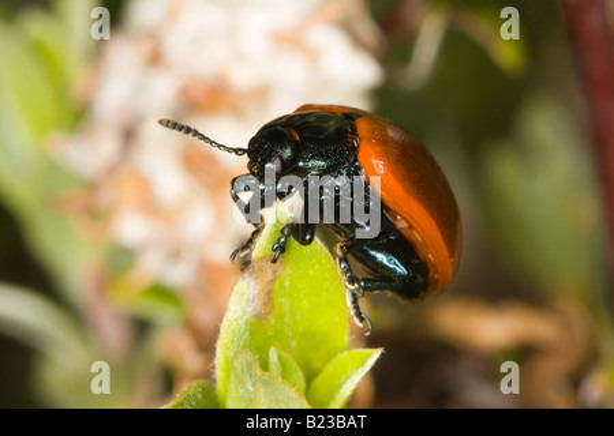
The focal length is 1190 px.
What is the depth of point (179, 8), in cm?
5.8
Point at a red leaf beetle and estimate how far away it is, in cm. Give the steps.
Position in the image: (400, 195)
Endpoints: (160, 121), (455, 271)
Span in the image = sqrt((455 - 160)^2 + (271 - 121)^2) = 331 px
Physical span: about 1.3 cm
Depth = focal length * physical span / span in the image = 1190 * 1.3 / 331 = 4.7 cm
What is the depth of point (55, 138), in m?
0.061
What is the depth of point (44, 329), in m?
0.063
